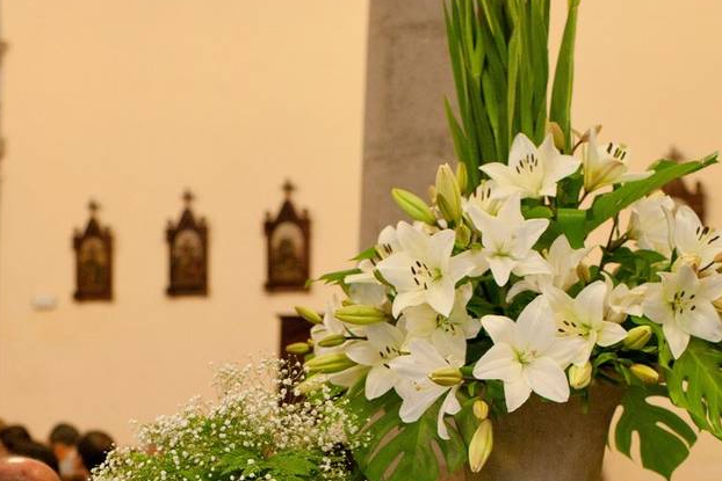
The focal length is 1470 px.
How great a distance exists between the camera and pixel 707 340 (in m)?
1.98

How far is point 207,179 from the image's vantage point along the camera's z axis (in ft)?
35.0

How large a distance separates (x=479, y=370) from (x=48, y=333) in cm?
1028

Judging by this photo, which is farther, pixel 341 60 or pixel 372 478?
pixel 341 60

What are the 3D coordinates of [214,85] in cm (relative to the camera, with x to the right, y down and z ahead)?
(-107, -113, 1068)

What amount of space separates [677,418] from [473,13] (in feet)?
2.20

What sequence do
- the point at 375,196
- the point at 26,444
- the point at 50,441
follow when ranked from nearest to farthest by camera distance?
1. the point at 375,196
2. the point at 26,444
3. the point at 50,441

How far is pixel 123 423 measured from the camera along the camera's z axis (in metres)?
11.1

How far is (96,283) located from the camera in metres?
11.4

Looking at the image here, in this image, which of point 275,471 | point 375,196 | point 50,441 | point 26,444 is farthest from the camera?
point 50,441

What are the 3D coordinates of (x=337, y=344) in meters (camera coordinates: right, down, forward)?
(-0.03, 0.15, 2.12)

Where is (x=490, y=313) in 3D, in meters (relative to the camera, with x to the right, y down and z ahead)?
(0.18, 0.10, 2.05)

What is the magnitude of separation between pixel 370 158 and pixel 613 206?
2476 millimetres

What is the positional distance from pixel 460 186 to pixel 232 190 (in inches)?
333

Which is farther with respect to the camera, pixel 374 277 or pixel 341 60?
pixel 341 60

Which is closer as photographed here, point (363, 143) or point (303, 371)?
point (303, 371)

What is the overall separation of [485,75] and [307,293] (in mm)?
7533

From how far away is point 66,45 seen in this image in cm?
1182

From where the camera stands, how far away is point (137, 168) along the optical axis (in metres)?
11.2

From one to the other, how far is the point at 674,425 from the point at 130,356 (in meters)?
9.26

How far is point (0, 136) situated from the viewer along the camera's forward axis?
12.2 m

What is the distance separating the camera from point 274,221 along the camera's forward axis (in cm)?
1009

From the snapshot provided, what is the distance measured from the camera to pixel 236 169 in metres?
10.5
